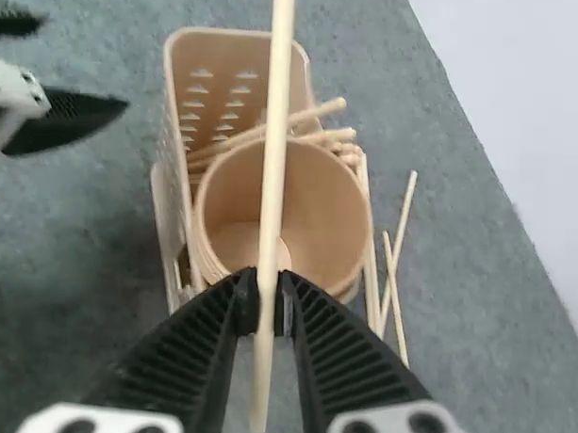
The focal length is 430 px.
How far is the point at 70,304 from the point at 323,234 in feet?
0.65

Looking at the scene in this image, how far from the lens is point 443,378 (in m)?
0.44

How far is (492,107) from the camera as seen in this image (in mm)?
580

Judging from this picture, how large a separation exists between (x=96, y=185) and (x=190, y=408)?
0.985 feet

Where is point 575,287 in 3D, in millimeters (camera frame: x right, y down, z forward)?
(361, 90, 542)

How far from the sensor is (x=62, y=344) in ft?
0.98

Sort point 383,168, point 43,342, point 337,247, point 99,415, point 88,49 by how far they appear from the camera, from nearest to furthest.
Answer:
point 99,415
point 337,247
point 43,342
point 88,49
point 383,168

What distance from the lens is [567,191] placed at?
1.730 feet

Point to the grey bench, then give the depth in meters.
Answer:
(84,271), 0.318 meters

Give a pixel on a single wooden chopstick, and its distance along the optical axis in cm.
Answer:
(278, 120), 13.0 cm

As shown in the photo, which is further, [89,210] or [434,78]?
[434,78]

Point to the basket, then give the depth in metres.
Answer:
[225, 59], 0.275 metres

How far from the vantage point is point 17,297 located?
29.7 centimetres

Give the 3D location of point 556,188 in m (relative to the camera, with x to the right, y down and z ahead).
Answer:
(0.334, -0.035, 0.536)

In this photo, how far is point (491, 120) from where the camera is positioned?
1.923 feet

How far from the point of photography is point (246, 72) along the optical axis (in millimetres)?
289

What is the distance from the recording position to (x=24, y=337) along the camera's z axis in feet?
0.96

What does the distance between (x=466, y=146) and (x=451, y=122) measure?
0.04m

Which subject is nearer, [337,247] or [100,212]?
[337,247]

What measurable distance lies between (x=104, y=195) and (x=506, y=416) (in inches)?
17.67
